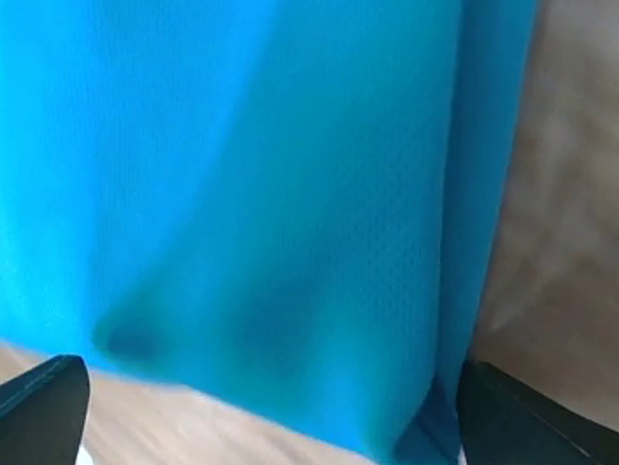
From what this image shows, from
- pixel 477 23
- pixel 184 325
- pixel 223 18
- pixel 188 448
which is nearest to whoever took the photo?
pixel 477 23

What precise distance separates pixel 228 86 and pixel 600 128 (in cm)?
7.4

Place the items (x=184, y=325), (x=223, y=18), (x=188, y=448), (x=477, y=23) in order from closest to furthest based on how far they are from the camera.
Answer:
(x=477, y=23), (x=223, y=18), (x=184, y=325), (x=188, y=448)

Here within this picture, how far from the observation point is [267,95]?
0.145m

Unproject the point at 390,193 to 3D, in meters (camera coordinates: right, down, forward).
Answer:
(0.016, -0.007, 0.136)

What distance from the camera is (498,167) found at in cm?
13.1

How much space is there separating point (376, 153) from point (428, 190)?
13 millimetres

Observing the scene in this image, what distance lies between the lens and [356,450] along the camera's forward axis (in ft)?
0.510

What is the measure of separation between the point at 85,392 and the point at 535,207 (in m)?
0.101

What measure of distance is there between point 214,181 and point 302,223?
0.024m

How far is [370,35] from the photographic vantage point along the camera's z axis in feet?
0.426

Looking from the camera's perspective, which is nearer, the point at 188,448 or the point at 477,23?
the point at 477,23

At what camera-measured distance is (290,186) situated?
0.147 metres

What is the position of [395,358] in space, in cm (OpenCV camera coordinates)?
(1.8, 2.6, 14.3)

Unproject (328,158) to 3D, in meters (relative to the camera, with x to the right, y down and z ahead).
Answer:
(0.004, -0.015, 0.141)

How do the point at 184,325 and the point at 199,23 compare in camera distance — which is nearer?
the point at 199,23

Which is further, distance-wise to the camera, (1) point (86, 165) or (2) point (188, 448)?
(2) point (188, 448)

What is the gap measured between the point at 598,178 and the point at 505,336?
0.124 feet

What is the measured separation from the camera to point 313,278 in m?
0.150

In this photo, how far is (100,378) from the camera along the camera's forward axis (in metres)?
0.226

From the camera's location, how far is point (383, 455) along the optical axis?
0.150 m

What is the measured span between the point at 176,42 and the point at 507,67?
0.233 feet

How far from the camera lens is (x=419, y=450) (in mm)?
152
